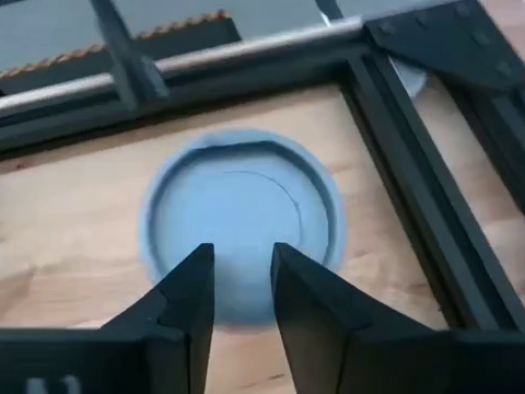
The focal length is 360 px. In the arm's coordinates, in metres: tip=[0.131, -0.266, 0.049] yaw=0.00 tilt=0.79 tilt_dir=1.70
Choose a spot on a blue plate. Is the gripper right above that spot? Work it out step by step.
Blue plate: pixel (238, 208)
Spot straight below the gripper: (247, 271)
Offset right in the picture ≈ -0.003 m
Offset up in the picture ≈ 0.023 m
Picture right, in the arm's axes = (cos(yaw), sin(yaw)) = (cos(0.00), sin(0.00)) = (1.000, 0.000)
Picture up, in the arm's axes = (-sin(yaw), cos(yaw)) = (0.000, 1.000)
Move = offset right × picture right + offset up × picture up = -0.003 × (1.000, 0.000) + 0.023 × (0.000, 1.000) = (-0.003, 0.023) m
Goal = tip + move = (0.131, -0.266) + (-0.003, 0.023) = (0.128, -0.243) m
Distance to move = √((-0.003)² + 0.023²) = 0.023 m
Lined up (within 0.02 m)? 0.023 ≥ 0.02, so no
